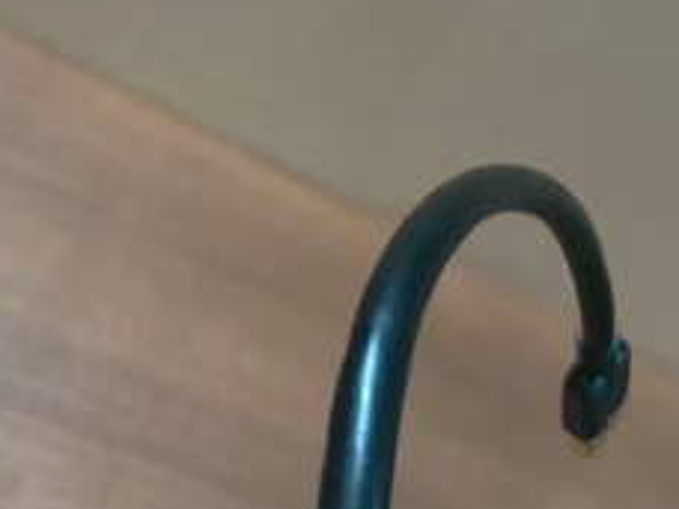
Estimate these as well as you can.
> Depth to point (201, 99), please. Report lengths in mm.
The depth is 663 millimetres.
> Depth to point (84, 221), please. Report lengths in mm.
The depth is 595 millimetres.
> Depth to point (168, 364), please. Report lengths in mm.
The depth is 559 millimetres.
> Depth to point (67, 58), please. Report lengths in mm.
The depth is 668 millimetres.
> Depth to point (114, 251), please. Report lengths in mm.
The depth is 590 millimetres.
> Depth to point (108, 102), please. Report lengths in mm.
The depth is 661 millimetres.
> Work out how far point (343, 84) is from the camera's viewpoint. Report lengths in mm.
Somewhere near 620 millimetres.
